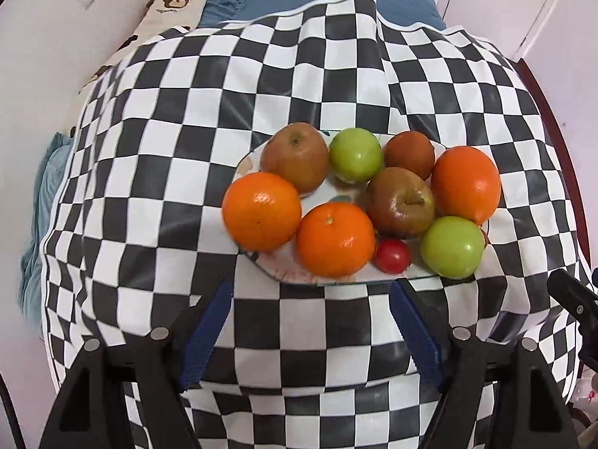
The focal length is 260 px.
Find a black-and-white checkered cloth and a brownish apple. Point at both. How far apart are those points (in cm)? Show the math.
Black-and-white checkered cloth: at (312, 382), depth ≈ 19.4 cm
Brownish apple: at (296, 154), depth ≈ 20.8 cm
Offset in the image plane ≈ 19.9 cm
Depth offset = 20.8 - 19.4 = 1.4 cm
Straight-line distance = √(offset in the image plane² + depth offset²) = √(19.9² + 1.4²) = 19.9 cm
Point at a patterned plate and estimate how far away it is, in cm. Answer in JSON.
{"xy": [280, 264], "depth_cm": 21.6}
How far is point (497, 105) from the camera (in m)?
0.260
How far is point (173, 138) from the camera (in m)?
0.232
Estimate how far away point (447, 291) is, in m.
0.212
